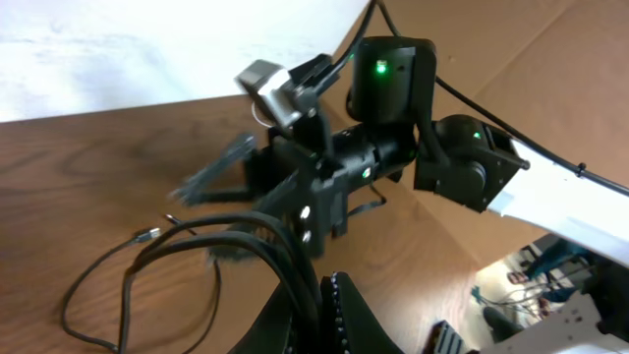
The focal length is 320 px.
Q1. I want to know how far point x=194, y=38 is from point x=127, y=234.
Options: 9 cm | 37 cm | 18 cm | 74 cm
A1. 37 cm

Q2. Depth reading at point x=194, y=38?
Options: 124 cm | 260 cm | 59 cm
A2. 59 cm

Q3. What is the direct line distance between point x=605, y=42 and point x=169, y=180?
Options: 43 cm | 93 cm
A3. 93 cm

